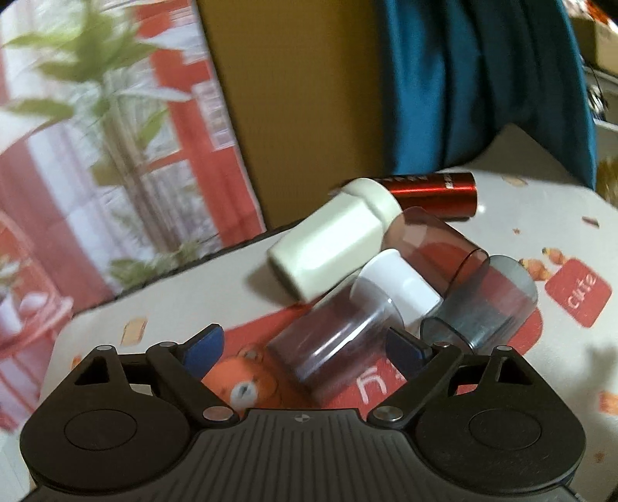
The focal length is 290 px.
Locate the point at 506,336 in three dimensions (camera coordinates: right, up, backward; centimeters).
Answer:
(15.2, -5.7, -17.2)

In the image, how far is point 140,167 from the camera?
457 mm

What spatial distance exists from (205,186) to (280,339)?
0.434m

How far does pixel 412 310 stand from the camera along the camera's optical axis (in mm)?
207

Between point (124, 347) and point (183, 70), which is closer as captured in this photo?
point (124, 347)

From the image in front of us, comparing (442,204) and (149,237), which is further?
(149,237)

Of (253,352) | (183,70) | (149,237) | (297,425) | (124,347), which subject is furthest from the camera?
(149,237)

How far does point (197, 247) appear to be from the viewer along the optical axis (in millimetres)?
591

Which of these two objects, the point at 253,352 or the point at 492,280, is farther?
the point at 253,352

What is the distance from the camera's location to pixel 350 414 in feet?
0.199

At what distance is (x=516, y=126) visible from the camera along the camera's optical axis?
1.304 ft

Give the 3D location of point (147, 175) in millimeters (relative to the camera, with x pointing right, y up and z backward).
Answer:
(-292, 159, -471)

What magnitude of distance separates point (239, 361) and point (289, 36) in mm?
467

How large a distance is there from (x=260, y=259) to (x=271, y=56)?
0.339 meters

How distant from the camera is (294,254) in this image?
261mm

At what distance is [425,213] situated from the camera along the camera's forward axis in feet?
0.899

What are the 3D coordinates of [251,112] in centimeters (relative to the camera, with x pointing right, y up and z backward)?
(-9.5, 27.2, -48.0)

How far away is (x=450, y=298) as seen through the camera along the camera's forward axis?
19.2cm

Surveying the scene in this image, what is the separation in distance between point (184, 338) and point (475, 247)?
30.8cm

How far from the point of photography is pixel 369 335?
0.673 feet

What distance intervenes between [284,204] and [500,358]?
1.821 ft

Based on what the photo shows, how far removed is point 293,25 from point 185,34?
0.670 ft

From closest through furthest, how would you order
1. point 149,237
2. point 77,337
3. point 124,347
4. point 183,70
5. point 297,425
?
1. point 297,425
2. point 124,347
3. point 77,337
4. point 183,70
5. point 149,237
